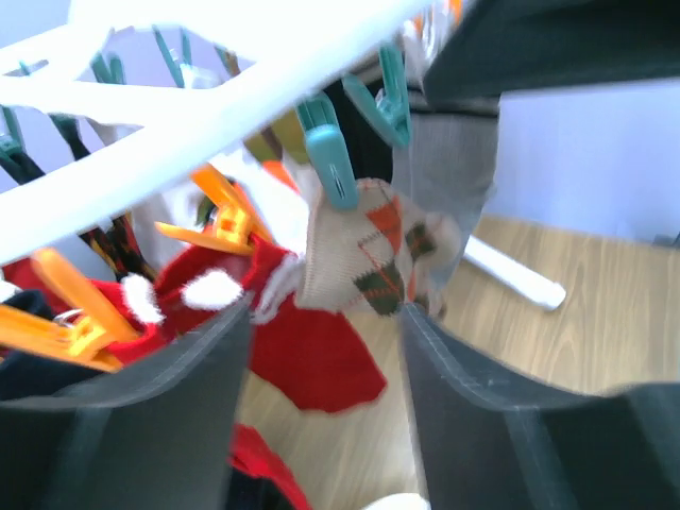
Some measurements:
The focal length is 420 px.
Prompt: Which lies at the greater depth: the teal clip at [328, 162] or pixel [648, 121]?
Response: Pixel [648, 121].

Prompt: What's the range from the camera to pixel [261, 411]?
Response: 21 in.

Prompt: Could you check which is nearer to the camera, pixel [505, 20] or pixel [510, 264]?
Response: Pixel [505, 20].

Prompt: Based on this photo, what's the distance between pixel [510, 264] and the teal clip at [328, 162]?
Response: 19 in.

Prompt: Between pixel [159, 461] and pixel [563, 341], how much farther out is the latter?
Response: 17 in.

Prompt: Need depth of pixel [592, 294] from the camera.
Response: 22 in.

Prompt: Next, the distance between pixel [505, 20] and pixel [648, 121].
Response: 21 in.

